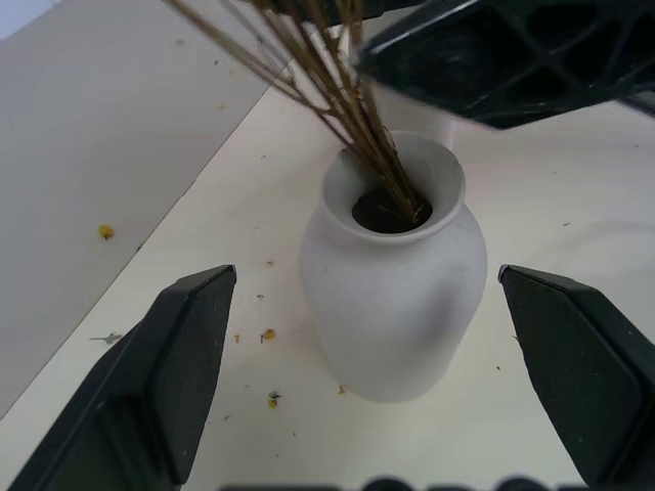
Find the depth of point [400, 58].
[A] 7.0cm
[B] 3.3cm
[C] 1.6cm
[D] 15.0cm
[A] 7.0cm
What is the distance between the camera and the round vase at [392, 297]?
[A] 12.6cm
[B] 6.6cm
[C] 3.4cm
[A] 12.6cm
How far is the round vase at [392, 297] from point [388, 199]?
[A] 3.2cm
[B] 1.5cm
[A] 3.2cm
